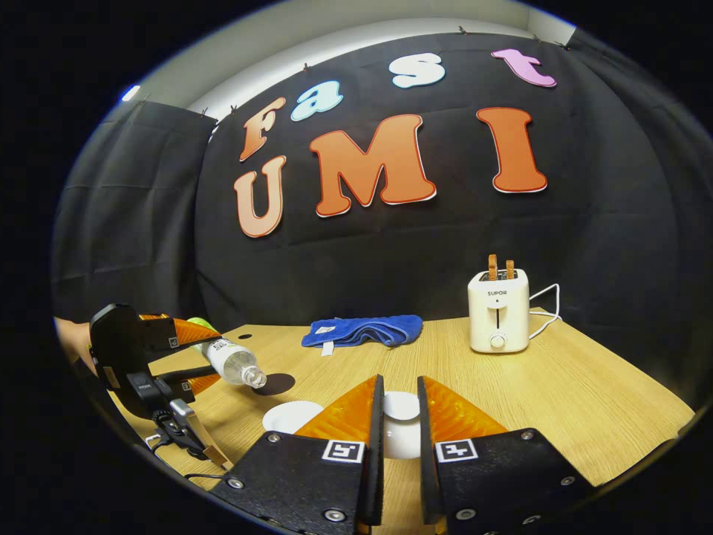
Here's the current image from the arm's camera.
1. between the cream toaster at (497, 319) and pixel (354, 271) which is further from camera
pixel (354, 271)
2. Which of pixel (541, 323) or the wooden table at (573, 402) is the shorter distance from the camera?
wooden table at (573, 402)
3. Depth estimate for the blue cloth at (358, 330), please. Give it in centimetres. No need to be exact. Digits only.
61
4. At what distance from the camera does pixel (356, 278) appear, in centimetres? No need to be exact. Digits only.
72
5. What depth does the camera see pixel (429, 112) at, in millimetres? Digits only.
536
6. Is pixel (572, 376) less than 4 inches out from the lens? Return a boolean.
false
